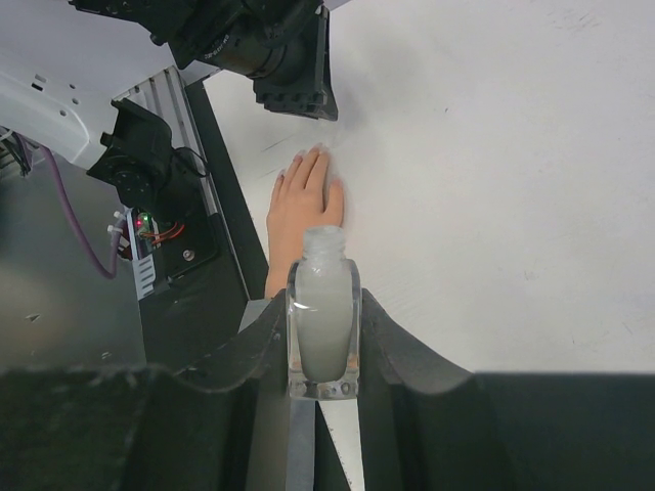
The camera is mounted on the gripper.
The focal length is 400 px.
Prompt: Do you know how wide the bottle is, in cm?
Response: 2.1 centimeters

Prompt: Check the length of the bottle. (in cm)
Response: 5.0 centimeters

